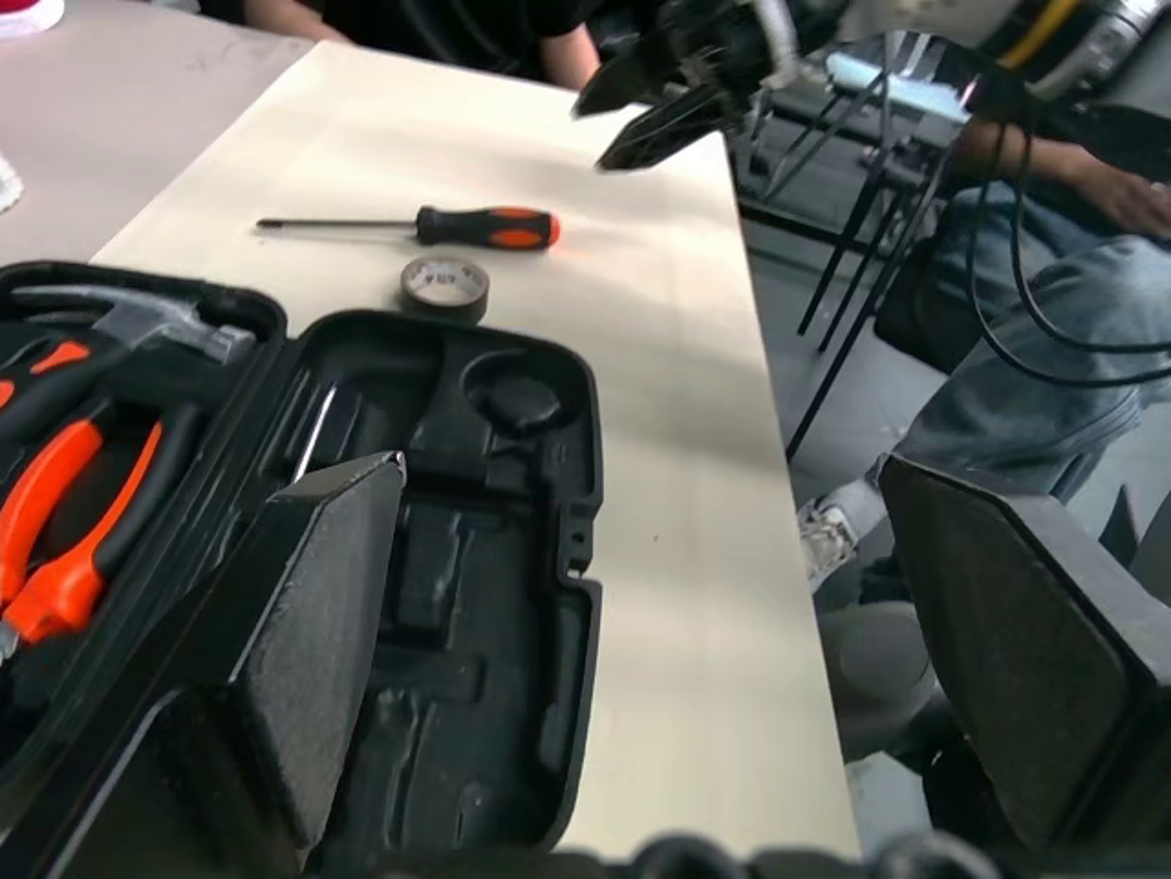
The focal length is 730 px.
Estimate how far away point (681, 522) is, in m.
0.328
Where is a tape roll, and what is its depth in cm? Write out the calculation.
Location: (445, 288)
Endpoints: (402, 280), (487, 294)
Size in the image = sqrt((487 - 402)^2 + (294 - 280)^2) = 86 px
Real size ≈ 4.6 cm
Depth = focal length * real size / size in the image = 730 * 4.6 / 86 = 39.0 cm
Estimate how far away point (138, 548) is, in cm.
24.0
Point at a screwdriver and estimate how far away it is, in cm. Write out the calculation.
Location: (489, 227)
Endpoints: (258, 228), (558, 228)
Size in the image = 558 - 258 = 300 px
Real size ≈ 17.9 cm
Depth = focal length * real size / size in the image = 730 * 17.9 / 300 = 43.6 cm
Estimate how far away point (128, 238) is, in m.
0.384
